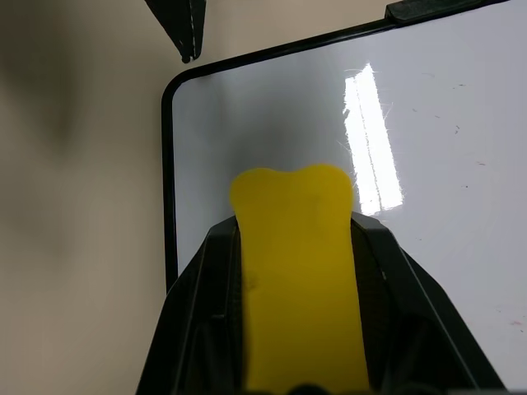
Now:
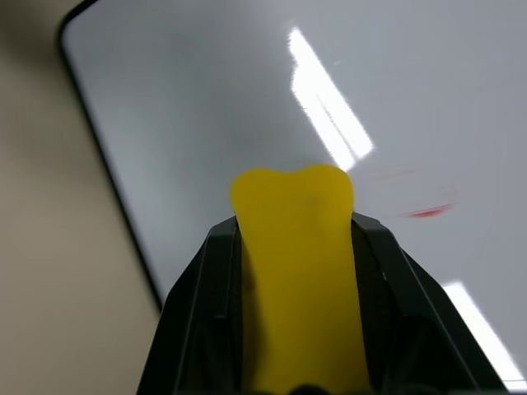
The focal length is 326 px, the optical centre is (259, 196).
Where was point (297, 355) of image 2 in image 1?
moved
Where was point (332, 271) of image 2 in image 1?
moved
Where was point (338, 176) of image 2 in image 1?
moved
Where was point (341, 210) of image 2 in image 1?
moved
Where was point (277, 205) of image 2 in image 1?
moved
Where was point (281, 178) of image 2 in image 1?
moved
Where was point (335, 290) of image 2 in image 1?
moved
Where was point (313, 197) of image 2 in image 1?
moved
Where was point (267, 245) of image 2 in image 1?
moved
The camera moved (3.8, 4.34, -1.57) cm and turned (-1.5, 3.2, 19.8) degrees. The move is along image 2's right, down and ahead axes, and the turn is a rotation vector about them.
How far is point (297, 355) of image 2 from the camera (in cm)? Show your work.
In image 1: it moved, so can't triangulate
Depth by eye: about 7.4 cm
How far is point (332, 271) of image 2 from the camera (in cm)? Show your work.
In image 1: it moved, so can't triangulate
Depth by eye: about 8.2 cm
